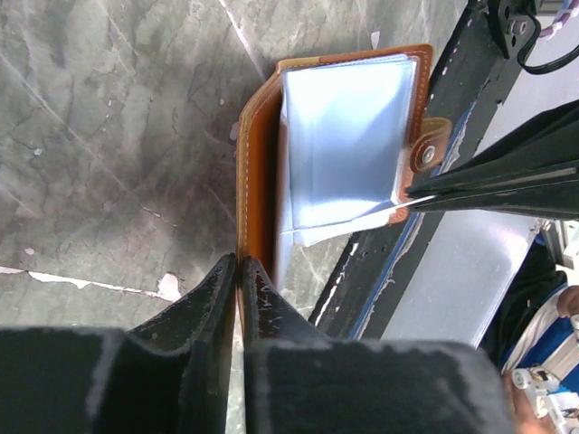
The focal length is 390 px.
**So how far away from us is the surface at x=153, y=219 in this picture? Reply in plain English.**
From where the picture was taken, the surface at x=153, y=219 is about 16.4 cm away.

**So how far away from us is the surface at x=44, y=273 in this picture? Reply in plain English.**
From where the picture was taken, the surface at x=44, y=273 is about 13.9 cm away.

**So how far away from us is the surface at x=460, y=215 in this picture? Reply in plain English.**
From where the picture was taken, the surface at x=460, y=215 is about 41.4 cm away.

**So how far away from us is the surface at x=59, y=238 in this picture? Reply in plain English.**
From where the picture was taken, the surface at x=59, y=238 is about 13.8 cm away.

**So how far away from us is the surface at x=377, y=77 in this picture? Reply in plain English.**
From where the picture was taken, the surface at x=377, y=77 is about 16.4 cm away.

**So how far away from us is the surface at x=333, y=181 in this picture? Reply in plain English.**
From where the picture was taken, the surface at x=333, y=181 is about 17.4 cm away.

